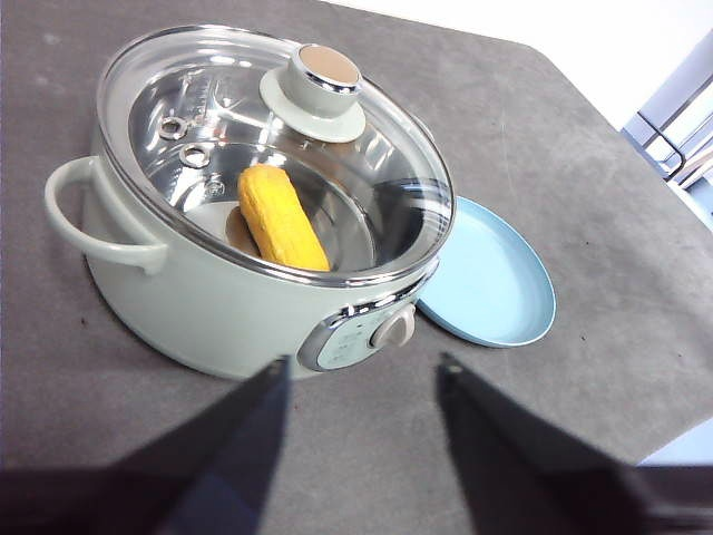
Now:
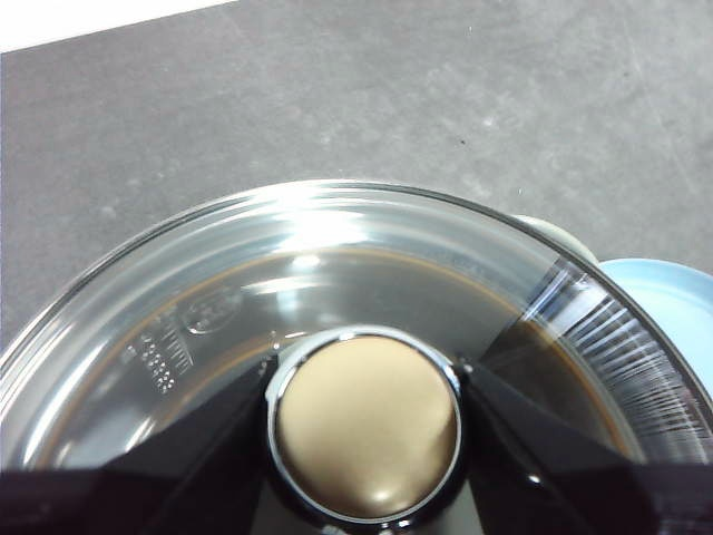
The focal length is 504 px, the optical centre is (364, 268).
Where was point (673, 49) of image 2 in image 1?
[528, 123]
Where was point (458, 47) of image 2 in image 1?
[393, 70]
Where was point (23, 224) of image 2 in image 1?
[75, 48]
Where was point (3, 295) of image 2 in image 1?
[55, 79]
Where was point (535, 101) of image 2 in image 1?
[433, 115]
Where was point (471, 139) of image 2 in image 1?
hidden
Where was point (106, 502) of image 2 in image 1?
on the gripper
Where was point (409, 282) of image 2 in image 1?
hidden
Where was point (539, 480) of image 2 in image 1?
on the gripper
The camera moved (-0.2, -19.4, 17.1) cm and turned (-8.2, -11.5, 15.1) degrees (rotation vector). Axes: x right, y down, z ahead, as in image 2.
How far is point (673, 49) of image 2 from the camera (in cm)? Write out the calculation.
In image 1: (528, 123)
Lens distortion: small
With the camera's turn undone = (528, 123) rotated by (8.2, 11.5, -15.1) degrees = (601, -34)
Shift in y = -34 - 49 = -83 px
Pixels from centre = -34 - 268 = -302 px
Depth = (focal length * move down - pixels from centre * move ahead) / shift = (504 * (-19.4) - (-302) * 17.1) / (-83) = (-9777.6 - (-5164.2)) / (-83) = -4613.4 / (-83) = 55.6 cm
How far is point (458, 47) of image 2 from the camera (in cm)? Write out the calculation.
In image 1: (393, 70)
Lens distortion: small
With the camera's turn undone = (393, 70) rotated by (8.2, 11.5, -15.1) degrees = (433, -39)
Shift in y = -39 - 47 = -86 px
Pixels from centre = -39 - 268 = -307 px
Depth = (focal length * move down - pixels from centre * move ahead) / shift = (504 * (-19.4) - (-307) * 17.1) / (-86) = (-9777.6 - (-5249.7)) / (-86) = -4527.9 / (-86) = 52.6 cm
